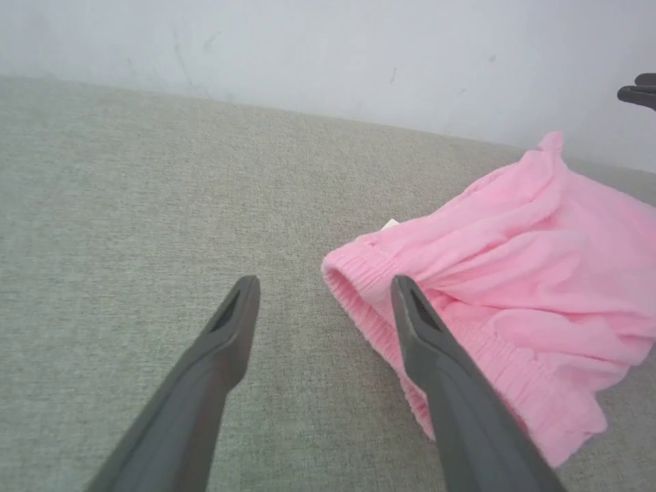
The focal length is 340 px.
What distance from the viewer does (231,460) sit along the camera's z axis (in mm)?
125

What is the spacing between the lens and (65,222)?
17.5cm

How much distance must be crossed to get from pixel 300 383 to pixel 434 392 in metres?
0.09

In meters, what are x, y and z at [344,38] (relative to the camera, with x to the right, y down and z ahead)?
(0.019, -0.249, 0.399)

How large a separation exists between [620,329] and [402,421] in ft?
0.36

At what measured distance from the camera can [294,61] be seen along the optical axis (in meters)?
0.41

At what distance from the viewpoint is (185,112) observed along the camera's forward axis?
0.27 m

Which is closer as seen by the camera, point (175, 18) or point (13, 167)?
point (13, 167)

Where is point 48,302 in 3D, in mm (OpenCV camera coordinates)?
(-121, 24, 147)

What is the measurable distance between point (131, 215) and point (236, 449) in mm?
131

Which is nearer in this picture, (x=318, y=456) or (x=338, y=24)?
(x=318, y=456)

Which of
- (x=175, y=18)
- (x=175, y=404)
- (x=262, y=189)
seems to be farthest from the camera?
(x=175, y=18)

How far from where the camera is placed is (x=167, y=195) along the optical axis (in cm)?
20.0

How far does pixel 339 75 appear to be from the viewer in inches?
17.12

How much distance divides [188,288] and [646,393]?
0.25m

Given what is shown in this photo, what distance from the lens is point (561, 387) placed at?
0.12 m

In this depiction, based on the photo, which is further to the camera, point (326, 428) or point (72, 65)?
point (72, 65)

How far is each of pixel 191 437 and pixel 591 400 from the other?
0.14 meters

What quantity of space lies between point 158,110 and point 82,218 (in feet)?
0.42

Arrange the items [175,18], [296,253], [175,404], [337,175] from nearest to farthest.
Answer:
[175,404] → [296,253] → [337,175] → [175,18]

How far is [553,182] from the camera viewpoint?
0.23 m

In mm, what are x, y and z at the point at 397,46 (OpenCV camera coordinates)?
(85, -248, 411)

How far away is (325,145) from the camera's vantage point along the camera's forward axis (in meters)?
0.28
